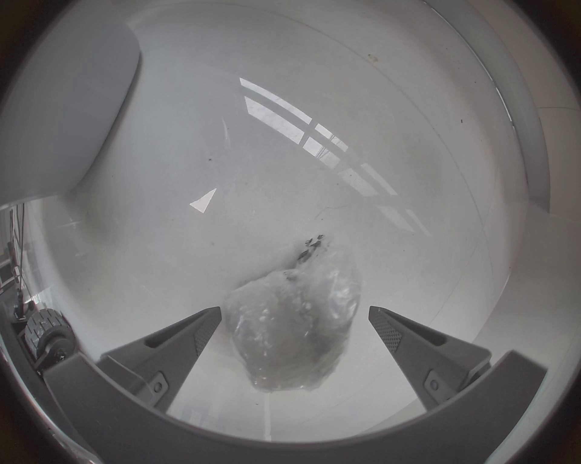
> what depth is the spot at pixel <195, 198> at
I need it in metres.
0.095 m
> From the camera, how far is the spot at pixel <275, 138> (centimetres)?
9.6 cm
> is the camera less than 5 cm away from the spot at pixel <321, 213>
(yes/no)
no
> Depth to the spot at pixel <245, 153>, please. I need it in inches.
3.8 in
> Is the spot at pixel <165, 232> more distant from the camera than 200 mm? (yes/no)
no
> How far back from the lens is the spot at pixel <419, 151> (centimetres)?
11.0 cm
